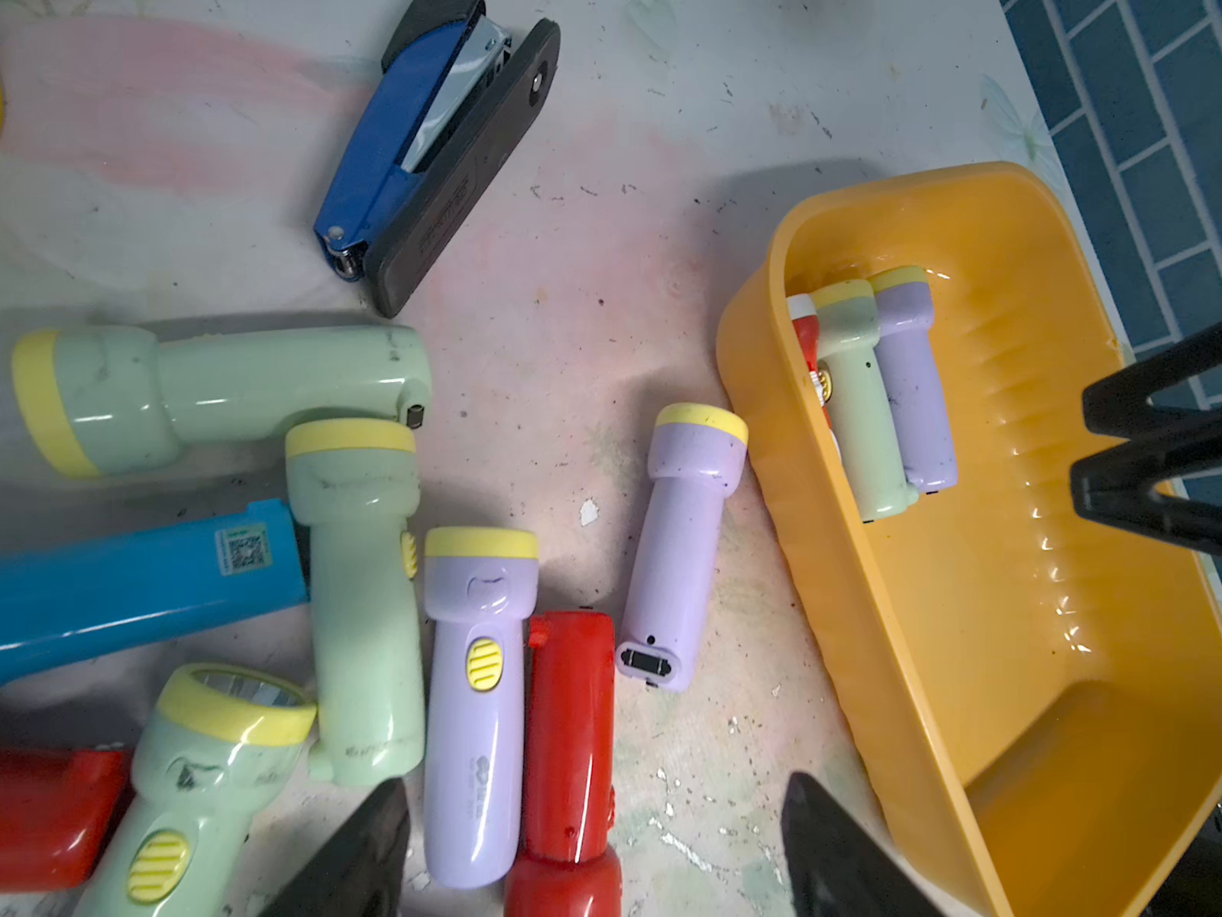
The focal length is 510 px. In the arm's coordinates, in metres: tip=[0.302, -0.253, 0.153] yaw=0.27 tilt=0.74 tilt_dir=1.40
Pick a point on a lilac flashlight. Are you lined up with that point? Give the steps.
Lilac flashlight: at (696, 456)
Spot straight below the gripper: (492, 688)
Gap right in the image ≈ 0.088 m
Gap up in the image ≈ 0.088 m
Image right, in the arm's axes = (cos(yaw), sin(yaw)) = (cos(0.27), sin(0.27)) = (0.964, 0.267)
Image up, in the arm's axes = (-sin(yaw), cos(yaw)) = (-0.267, 0.964)
Move = gap right · image right + gap up · image up = 0.088 · (0.964, 0.267) + 0.088 · (-0.267, 0.964) = (0.061, 0.108) m
Goal = tip + move = (0.302, -0.253) + (0.061, 0.108) = (0.363, -0.145) m
Distance to move = √(0.061² + 0.108²) = 0.124 m
Lined up (within 0.02 m)? 0.124 ≥ 0.02, so no
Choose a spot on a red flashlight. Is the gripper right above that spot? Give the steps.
Red flashlight: at (563, 880)
Spot straight below the gripper: (492, 688)
Gap right in the image ≈ 0.029 m
Gap up in the image ≈ -0.066 m
Image right, in the arm's axes = (cos(yaw), sin(yaw)) = (cos(0.27), sin(0.27)) = (0.964, 0.267)
Image up, in the arm's axes = (-sin(yaw), cos(yaw)) = (-0.267, 0.964)
Move = gap right · image right + gap up · image up = 0.029 · (0.964, 0.267) + (-0.066) · (-0.267, 0.964) = (0.046, -0.056) m
Goal = tip + move = (0.302, -0.253) + (0.046, -0.056) = (0.348, -0.309) m
Distance to move = √(0.046² + (-0.056)²) = 0.072 m
Lined up (within 0.02 m)? 0.072 ≥ 0.02, so no
